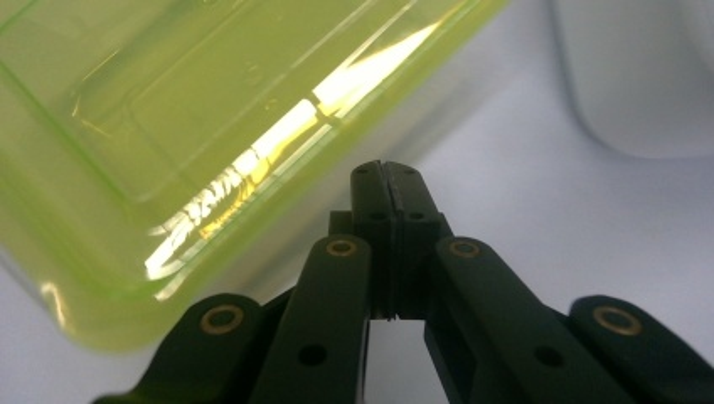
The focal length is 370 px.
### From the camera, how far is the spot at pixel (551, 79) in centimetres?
13.9 cm

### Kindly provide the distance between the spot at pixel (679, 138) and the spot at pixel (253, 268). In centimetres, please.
16.6 cm

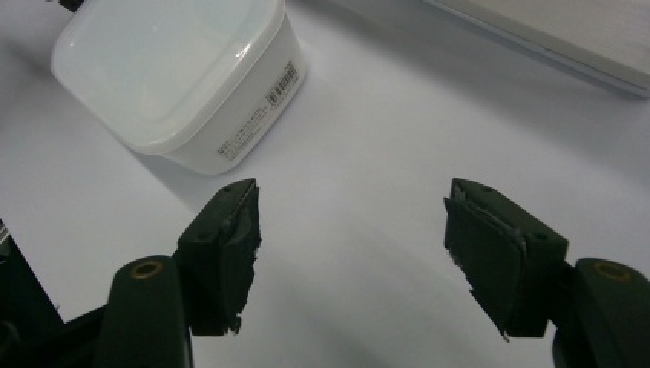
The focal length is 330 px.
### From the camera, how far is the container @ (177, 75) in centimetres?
16.6 cm

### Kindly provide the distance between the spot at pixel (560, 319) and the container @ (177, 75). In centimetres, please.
17.7 cm

